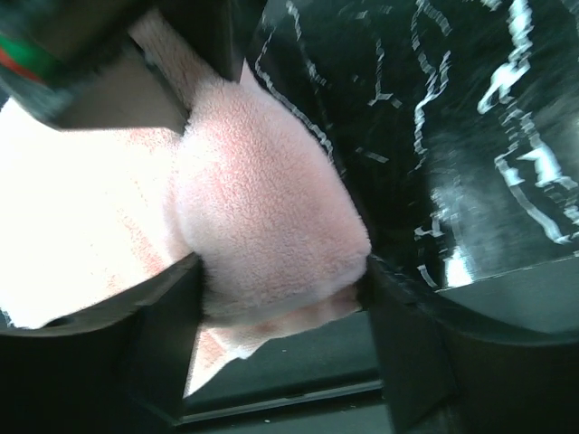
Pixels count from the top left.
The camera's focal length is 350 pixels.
Can you confirm the jaws are lined up with the towel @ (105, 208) to within 4.1 centimeters? No
Along the gripper's pointing direction, how far is the fingertip plane from the towel in cm? Number only. 3.8
